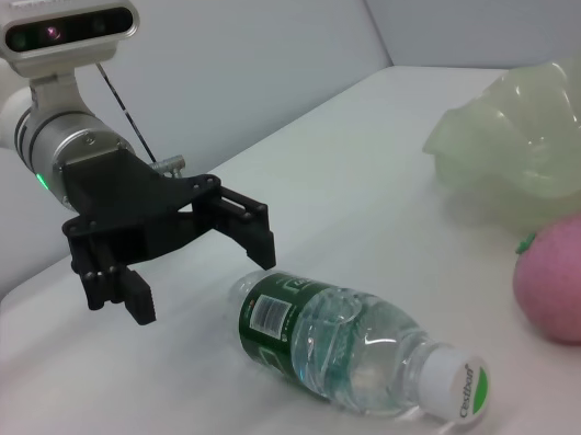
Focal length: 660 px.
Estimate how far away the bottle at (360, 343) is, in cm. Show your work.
Physical size ≈ 6.0 cm
Edges: (335, 404), (380, 298)
Apparent size = √((380 − 335)² + (404 − 298)²) = 115 px
Distance from the camera = focal length × physical size / apparent size = 660 × 6.0 / 115 = 34.4 cm
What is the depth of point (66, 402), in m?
0.514
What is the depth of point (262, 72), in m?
0.893
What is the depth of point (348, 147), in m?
0.722
